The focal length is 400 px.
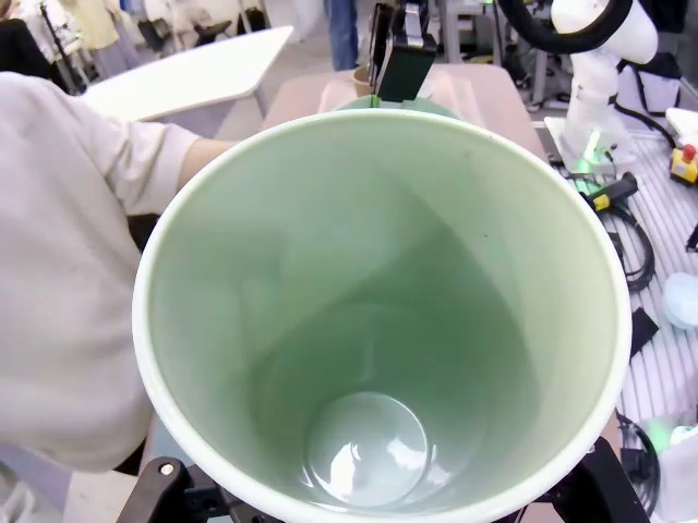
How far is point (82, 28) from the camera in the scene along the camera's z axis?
92.88 inches

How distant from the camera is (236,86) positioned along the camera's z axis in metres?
1.12

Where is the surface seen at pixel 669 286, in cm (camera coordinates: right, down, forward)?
(58.5, 3.3, 55.7)

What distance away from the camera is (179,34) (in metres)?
3.53

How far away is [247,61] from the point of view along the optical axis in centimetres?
124.5

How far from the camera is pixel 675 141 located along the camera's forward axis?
0.81 meters

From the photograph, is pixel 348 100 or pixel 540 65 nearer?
pixel 348 100

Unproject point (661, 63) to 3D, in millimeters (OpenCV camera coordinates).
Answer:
(1791, -1171, 1534)

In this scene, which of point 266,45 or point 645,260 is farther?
point 266,45

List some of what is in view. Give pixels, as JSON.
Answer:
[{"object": "mint green tumbler", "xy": [383, 316]}]

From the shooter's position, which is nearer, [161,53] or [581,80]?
[581,80]

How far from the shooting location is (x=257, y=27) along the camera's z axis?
3633mm

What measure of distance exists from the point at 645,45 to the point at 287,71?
10.365 ft

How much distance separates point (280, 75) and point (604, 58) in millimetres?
3006

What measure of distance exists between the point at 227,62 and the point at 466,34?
78.73 inches

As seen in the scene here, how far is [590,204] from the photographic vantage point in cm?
71.2

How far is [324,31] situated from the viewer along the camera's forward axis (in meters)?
3.75

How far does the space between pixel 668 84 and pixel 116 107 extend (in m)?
2.81
